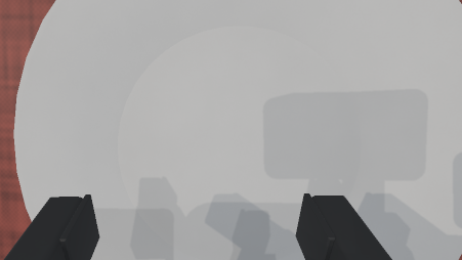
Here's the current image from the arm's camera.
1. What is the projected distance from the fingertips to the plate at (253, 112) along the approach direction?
Estimated 6.6 cm.
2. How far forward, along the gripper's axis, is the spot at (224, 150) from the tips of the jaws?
6.0 cm from the fingertips.
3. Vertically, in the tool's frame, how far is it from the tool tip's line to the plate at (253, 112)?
Approximately 1.7 cm up.
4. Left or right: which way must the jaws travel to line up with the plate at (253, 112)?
My answer: right.
